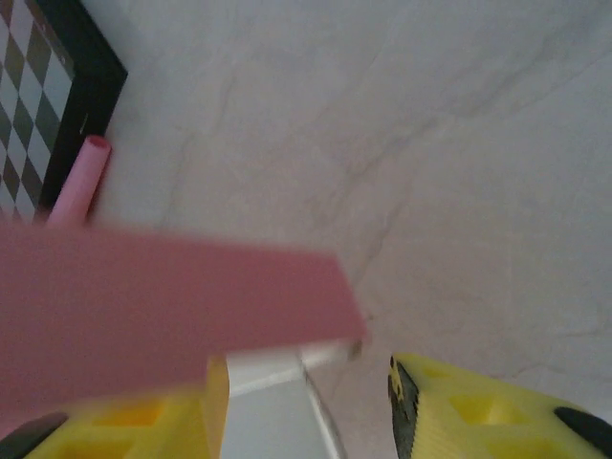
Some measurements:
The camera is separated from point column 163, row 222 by 32.4 cm.
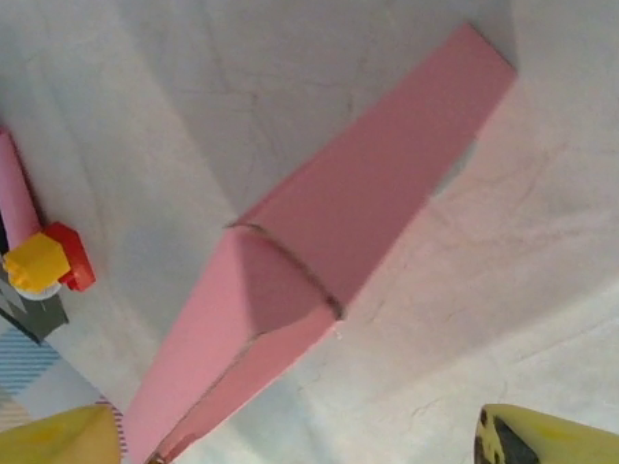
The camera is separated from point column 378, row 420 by 37.9 cm.
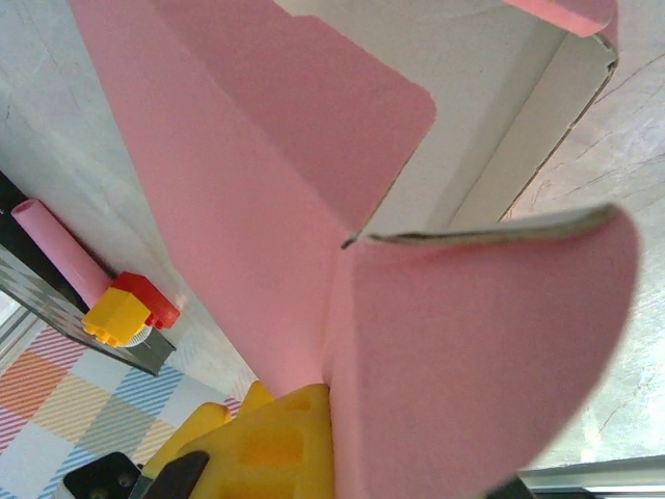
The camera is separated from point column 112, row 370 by 71.4 cm.
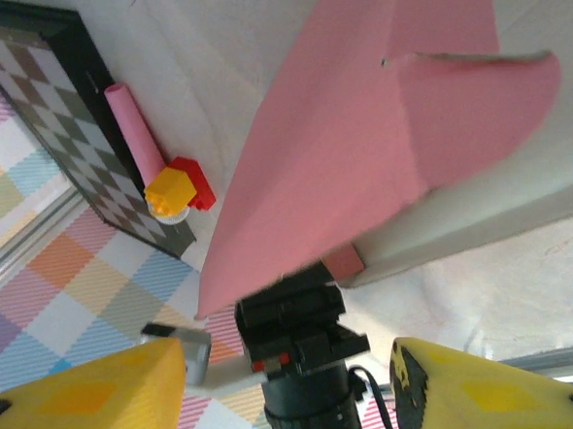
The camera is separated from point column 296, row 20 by 23.1 cm.
